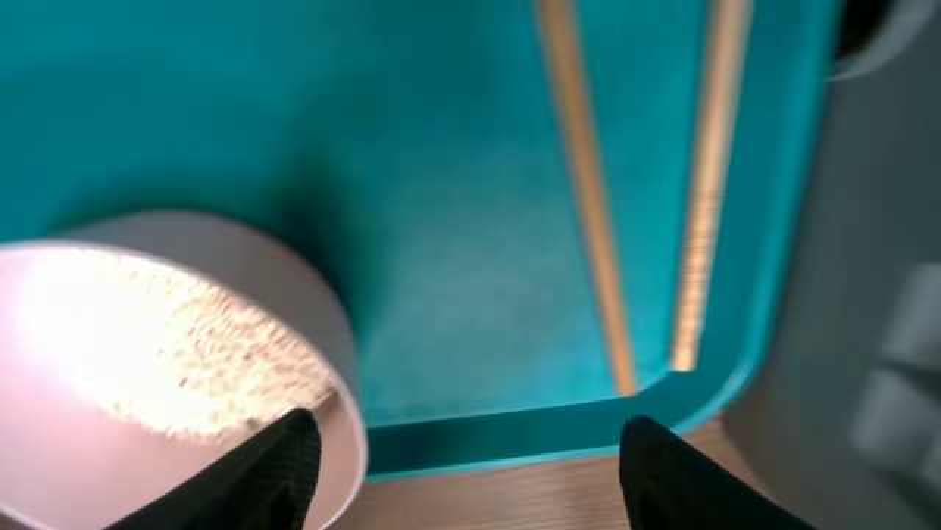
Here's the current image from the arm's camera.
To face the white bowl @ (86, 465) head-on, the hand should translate 0.14 m left and 0.07 m down.
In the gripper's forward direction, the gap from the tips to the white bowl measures 0.05 m.
